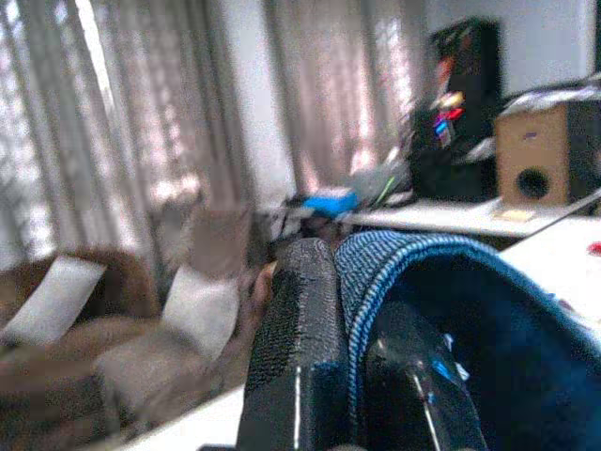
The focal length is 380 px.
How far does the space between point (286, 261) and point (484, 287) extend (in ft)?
0.14

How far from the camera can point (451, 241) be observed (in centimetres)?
7.8

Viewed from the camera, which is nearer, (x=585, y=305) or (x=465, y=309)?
(x=465, y=309)

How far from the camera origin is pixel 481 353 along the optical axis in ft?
0.30

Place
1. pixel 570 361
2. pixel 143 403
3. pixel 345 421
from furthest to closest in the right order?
pixel 143 403, pixel 570 361, pixel 345 421

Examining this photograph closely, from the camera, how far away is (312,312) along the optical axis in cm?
6.3

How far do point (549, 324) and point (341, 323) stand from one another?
0.05 m

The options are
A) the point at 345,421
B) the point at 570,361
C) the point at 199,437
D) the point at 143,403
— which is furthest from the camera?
the point at 143,403

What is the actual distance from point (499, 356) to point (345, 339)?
0.169ft

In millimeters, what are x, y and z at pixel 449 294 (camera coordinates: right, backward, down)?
(34, -88, 15)

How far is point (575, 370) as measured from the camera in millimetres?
84

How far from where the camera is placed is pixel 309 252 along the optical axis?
0.262 feet

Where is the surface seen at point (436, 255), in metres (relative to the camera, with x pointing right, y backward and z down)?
(0.027, -0.077, 0.005)

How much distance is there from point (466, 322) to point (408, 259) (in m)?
0.03

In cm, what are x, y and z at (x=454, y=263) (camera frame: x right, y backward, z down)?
(3.2, -8.1, 0.7)

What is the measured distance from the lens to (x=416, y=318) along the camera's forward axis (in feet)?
0.21

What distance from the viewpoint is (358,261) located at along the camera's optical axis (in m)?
0.08

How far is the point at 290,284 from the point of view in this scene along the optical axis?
7.0cm

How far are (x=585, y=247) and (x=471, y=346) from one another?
937 mm

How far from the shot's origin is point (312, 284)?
0.07m

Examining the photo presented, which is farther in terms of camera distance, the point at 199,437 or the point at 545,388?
the point at 199,437

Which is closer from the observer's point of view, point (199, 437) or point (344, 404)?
point (344, 404)
